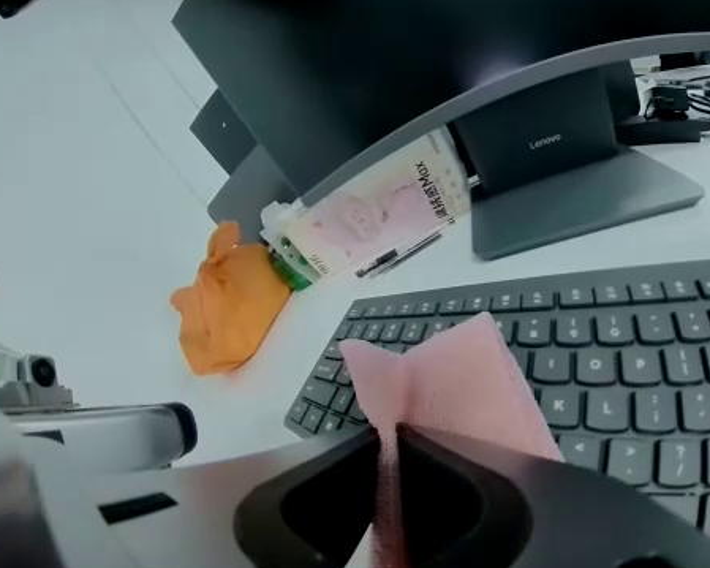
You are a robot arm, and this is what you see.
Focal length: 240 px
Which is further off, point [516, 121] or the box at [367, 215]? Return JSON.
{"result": "box at [367, 215]"}
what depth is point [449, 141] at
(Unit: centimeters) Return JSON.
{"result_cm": 26}
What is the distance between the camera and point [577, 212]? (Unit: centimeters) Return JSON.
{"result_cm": 15}
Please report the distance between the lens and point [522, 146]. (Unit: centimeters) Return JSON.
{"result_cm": 21}
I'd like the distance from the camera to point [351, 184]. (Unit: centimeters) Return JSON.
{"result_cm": 31}
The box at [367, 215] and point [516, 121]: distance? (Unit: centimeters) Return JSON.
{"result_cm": 22}
